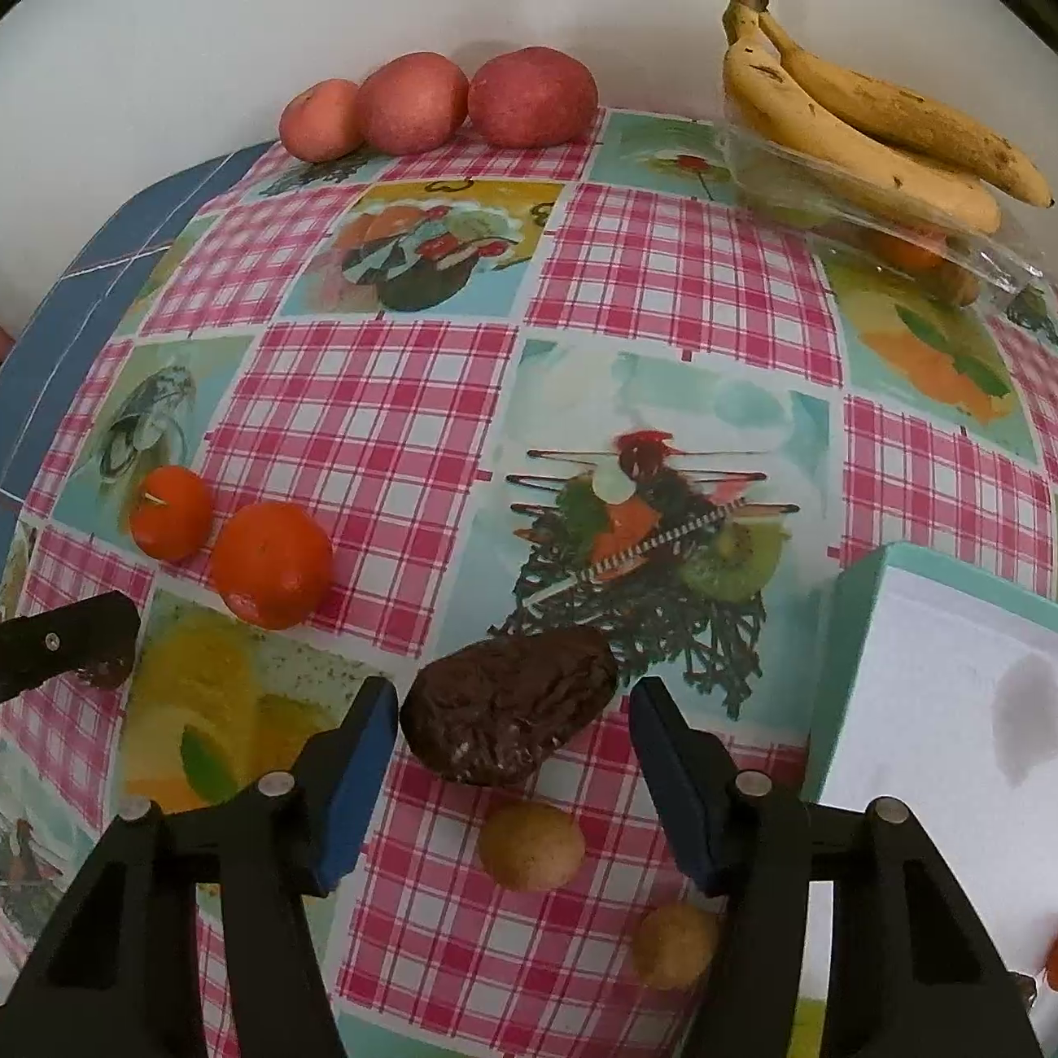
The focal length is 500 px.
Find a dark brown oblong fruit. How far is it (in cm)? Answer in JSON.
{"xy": [495, 706], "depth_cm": 11.1}
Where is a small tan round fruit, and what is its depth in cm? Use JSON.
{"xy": [531, 846], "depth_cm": 10.6}
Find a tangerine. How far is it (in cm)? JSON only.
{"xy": [268, 570], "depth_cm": 13.1}
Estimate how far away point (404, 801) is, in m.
0.133
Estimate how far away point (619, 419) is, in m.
0.158
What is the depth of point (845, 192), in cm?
13.2
